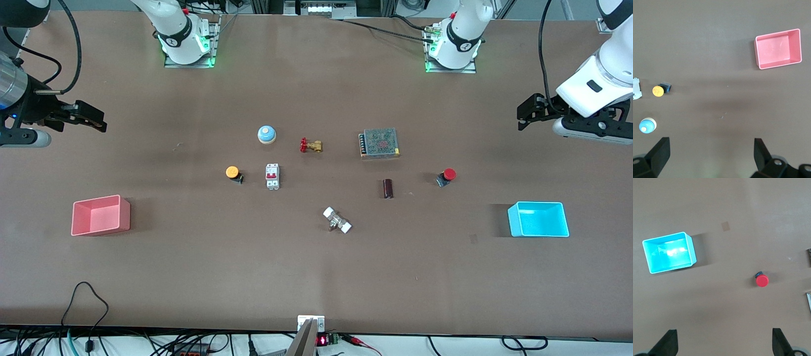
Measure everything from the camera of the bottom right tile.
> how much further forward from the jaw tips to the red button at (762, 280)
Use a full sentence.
Only counting the approach direction, the red button at (762, 280) is forward of the fingertip plane by 0.331 metres.
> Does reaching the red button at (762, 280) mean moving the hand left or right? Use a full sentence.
With the gripper as reference, the red button at (762, 280) sits to the right.
